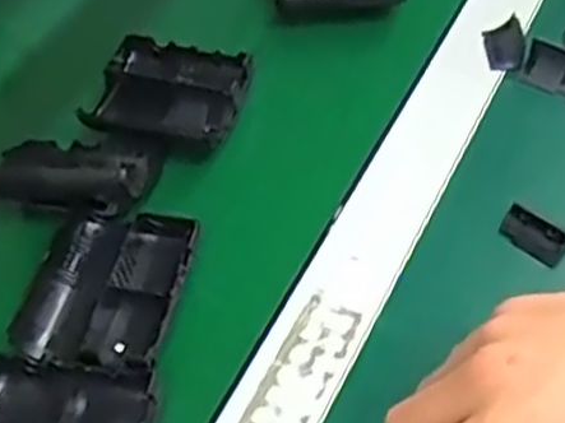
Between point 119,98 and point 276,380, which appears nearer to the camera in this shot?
point 276,380

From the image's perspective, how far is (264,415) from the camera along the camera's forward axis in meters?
0.382

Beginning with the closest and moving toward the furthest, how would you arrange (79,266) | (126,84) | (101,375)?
1. (101,375)
2. (79,266)
3. (126,84)

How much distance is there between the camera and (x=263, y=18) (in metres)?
0.531

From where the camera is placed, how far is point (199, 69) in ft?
1.611

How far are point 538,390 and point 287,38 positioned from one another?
300 millimetres

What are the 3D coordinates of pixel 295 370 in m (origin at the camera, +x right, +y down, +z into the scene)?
(0.006, 0.071, 0.394)

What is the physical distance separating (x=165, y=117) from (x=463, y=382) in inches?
9.42

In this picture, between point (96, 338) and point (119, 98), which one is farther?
point (119, 98)

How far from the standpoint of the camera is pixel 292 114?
55.2 centimetres

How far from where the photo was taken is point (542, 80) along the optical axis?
483 millimetres

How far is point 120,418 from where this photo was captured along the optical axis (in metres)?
0.377

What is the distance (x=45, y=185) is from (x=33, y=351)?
80 millimetres

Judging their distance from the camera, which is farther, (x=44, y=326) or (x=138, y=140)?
(x=138, y=140)

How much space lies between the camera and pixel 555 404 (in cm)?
29.1

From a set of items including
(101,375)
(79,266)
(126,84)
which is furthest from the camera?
(126,84)

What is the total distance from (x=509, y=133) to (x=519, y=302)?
0.173m

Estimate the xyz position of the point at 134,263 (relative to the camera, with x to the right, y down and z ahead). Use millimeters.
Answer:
(-72, 25, 427)

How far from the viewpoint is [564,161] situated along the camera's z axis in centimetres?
46.1

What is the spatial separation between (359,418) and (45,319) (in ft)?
0.494

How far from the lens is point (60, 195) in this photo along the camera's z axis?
428 mm

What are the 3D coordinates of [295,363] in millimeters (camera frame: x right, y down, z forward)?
(6, 68, 396)

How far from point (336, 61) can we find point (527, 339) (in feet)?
0.931
